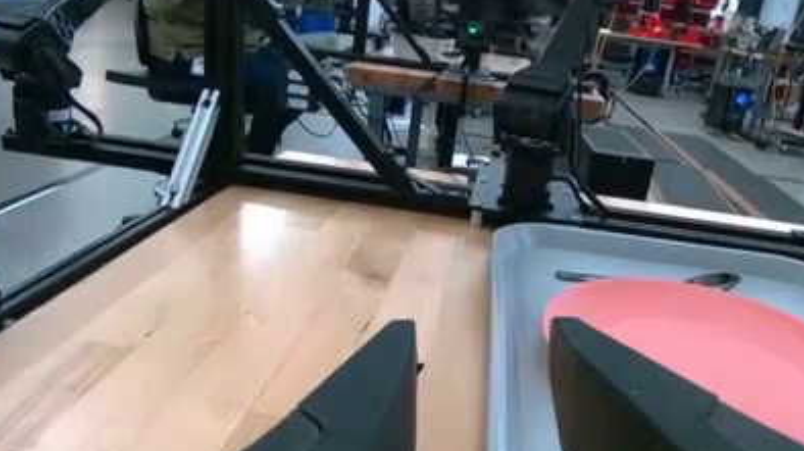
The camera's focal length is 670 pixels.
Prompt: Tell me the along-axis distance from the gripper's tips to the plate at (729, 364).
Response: approximately 13.2 in

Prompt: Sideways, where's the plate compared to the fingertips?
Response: right: 8.3 in

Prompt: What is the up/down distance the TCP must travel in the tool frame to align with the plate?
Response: down: 7.9 in

